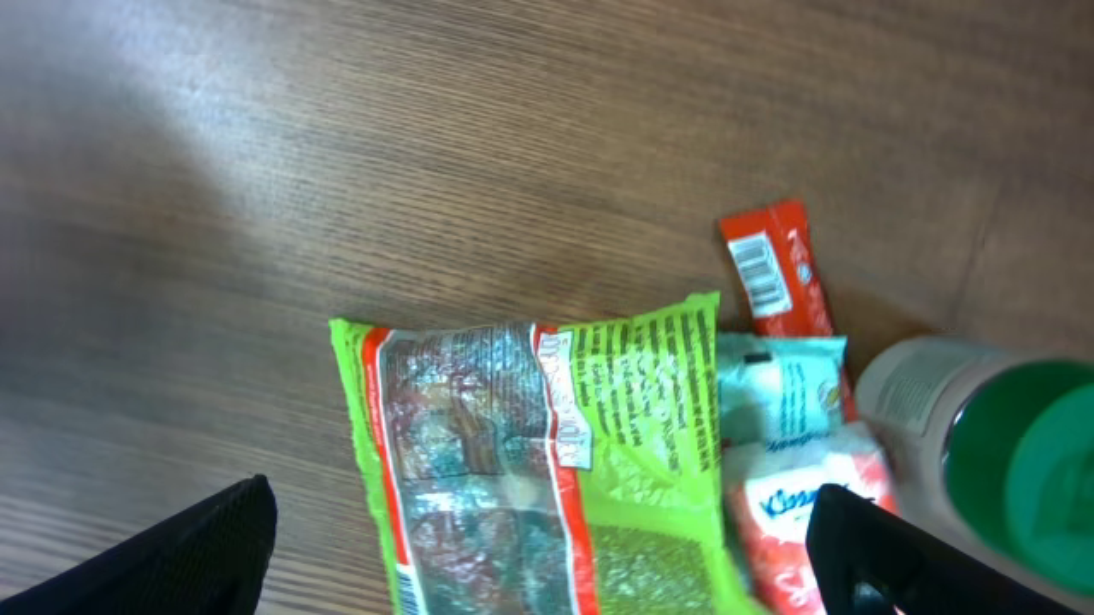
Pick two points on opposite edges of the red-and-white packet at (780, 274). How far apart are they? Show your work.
True size ≈ 3.0 cm
Edges: (743, 283), (815, 266)
Apparent size = √((815 - 743)² + (283 - 266)²) = 74 px
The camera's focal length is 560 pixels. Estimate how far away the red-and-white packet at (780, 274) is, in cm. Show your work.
Depth = focal length · true size / apparent size = 560 · 3.0 / 74 = 22.7 cm
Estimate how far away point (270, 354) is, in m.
0.23
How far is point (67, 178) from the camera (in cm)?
22.8
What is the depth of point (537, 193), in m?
0.23
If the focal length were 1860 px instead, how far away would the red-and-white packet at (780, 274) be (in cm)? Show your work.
Depth = focal length · true size / apparent size = 1860 · 3.0 / 74 = 75.4 cm
